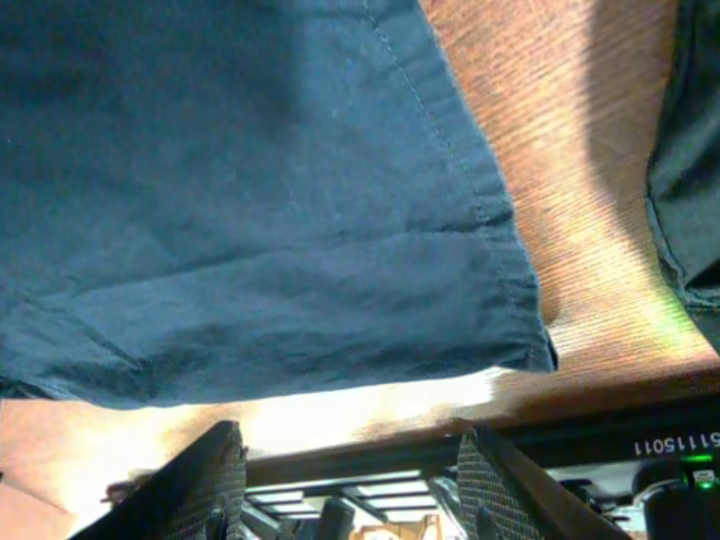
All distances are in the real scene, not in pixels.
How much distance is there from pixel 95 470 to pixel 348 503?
416 millimetres

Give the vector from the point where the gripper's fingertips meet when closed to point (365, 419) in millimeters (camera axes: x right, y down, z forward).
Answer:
(5, 60, 214)

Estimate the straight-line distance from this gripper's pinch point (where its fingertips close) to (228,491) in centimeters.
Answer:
2.4

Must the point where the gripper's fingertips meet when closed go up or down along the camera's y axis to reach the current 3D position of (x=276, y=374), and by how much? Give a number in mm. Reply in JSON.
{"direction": "down", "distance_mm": 26}

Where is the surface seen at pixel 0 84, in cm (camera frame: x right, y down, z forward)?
(-14.3, -7.4, 18.9)

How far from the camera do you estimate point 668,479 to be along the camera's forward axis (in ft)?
0.655

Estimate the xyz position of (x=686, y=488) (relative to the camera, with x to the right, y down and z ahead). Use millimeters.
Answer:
(128, 86, 192)

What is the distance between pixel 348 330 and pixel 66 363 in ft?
0.745

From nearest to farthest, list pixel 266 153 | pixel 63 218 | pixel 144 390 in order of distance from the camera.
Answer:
pixel 266 153
pixel 63 218
pixel 144 390

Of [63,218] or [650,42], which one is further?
[63,218]

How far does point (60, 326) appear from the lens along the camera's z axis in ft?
0.999

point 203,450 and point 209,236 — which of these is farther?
point 209,236

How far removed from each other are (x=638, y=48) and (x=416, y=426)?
0.235 metres

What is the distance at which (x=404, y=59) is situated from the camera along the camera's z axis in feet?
0.464

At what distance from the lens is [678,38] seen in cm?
10.9

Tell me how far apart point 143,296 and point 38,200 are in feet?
0.226

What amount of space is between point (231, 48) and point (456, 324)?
0.141m

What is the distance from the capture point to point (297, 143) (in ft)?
0.564

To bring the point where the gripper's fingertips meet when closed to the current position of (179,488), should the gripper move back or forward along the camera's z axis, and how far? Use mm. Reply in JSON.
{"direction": "back", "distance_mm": 30}

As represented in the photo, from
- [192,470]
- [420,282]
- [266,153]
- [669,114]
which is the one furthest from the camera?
[420,282]

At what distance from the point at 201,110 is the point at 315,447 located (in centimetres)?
27.1

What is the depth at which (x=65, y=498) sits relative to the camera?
80.9 centimetres

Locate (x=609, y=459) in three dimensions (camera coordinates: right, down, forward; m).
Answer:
(0.110, 0.084, 0.216)

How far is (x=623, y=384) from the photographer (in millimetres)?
220

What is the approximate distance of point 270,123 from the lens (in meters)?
0.169

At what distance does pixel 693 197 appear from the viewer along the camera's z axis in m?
0.126

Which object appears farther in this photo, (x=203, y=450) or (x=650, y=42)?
(x=650, y=42)
